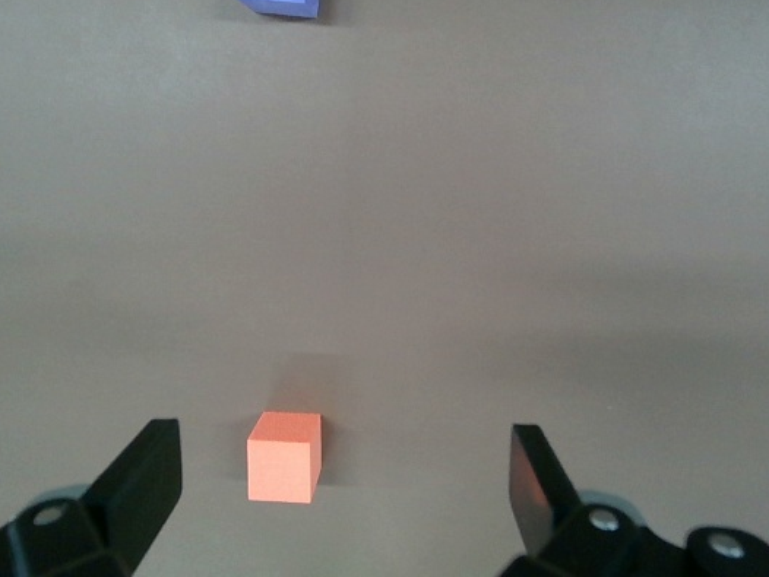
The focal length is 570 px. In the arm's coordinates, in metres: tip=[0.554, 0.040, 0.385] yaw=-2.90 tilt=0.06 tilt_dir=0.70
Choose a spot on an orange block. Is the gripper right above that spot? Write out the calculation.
Orange block: at (284, 457)
Where the gripper would land: (394, 233)
Offset right in the picture: about -0.104 m
Offset up in the picture: about -0.206 m
Picture right, in the arm's axes = (cos(yaw), sin(yaw)) = (cos(-2.90), sin(-2.90)) = (-0.971, -0.239)
Picture up, in the arm's axes = (-sin(yaw), cos(yaw)) = (0.239, -0.971)
Move = offset right * picture right + offset up * picture up = -0.104 * (-0.971, -0.239) + (-0.206) * (0.239, -0.971) = (0.052, 0.225) m
New position = tip + move = (0.554, 0.040) + (0.052, 0.225) = (0.606, 0.265) m
Length of the move = sqrt(0.052^2 + 0.225^2) = 0.231 m
Lined up (within 0.02 m)? 0.231 >= 0.02, so no
